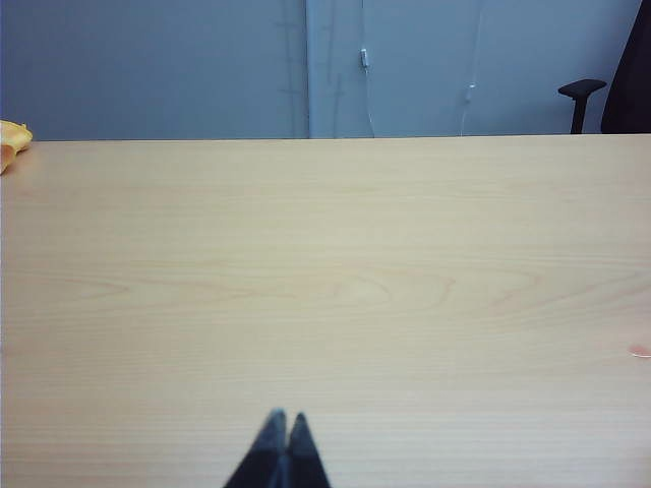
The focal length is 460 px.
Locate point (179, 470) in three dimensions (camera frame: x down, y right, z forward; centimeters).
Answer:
(11.8, -8.1, 24.3)

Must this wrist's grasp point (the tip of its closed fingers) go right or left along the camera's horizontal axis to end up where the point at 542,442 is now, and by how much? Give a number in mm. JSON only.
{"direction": "right", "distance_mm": 124}

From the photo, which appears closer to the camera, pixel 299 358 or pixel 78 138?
pixel 299 358

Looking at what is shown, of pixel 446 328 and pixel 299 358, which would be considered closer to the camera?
pixel 299 358

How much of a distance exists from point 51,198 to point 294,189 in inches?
10.91

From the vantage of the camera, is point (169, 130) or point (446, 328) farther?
point (169, 130)

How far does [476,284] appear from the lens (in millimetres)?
381

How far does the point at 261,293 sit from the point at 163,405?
119 millimetres

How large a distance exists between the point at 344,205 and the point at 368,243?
0.275 ft

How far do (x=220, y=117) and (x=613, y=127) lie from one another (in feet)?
4.83

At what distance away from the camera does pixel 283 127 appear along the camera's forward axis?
6.078ft

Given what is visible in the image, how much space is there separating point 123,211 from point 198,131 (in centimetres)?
145.1

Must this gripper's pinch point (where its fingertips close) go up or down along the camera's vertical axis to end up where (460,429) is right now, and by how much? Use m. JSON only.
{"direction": "down", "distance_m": 0.067}

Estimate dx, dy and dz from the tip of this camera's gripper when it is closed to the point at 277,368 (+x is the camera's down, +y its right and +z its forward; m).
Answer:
(0.043, -0.028, 0.209)

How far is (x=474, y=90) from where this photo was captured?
5.850ft

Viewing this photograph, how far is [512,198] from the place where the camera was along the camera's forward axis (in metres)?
0.52

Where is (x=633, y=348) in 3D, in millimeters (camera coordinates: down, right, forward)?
(70, 204, 316)

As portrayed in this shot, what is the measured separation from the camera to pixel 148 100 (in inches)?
70.17

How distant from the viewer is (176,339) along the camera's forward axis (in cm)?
32.9

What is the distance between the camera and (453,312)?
0.35m

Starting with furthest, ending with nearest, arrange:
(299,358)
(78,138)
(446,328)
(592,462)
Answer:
1. (78,138)
2. (446,328)
3. (299,358)
4. (592,462)

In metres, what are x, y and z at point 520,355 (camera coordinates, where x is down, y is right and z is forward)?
(0.074, 0.125, 0.312)

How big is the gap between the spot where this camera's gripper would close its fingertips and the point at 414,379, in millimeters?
213

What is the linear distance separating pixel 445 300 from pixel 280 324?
0.426 feet

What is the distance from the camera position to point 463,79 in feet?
5.79

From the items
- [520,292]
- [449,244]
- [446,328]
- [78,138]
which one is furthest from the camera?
[78,138]

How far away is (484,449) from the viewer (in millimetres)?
252
